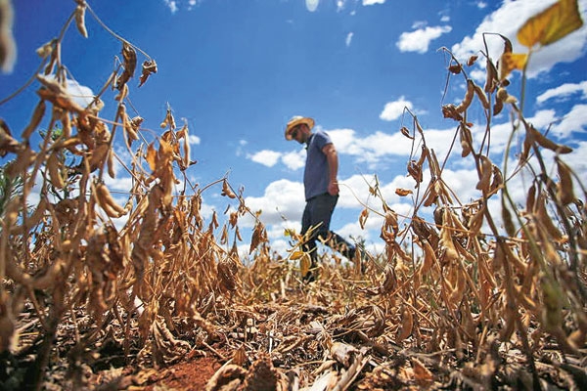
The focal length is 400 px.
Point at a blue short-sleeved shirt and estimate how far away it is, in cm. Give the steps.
Location: (316, 165)
Edges: (313, 196), (319, 130)
Apparent size = sqrt((319 - 313)**2 + (196 - 130)**2) = 66 px
Actual size ~ 70.9 cm
Distance = focal length * actual size / apparent size = 400 * 70.9 / 66 = 429.7 cm
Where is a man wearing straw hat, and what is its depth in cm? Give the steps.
Location: (317, 190)
Edges: (307, 117), (313, 280)
Apparent size = sqrt((313 - 307)**2 + (280 - 117)**2) = 163 px
Actual size ~ 168.9 cm
Distance = focal length * actual size / apparent size = 400 * 168.9 / 163 = 414.5 cm
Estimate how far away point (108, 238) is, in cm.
135.5
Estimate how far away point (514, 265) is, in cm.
138.6
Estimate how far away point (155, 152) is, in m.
1.430
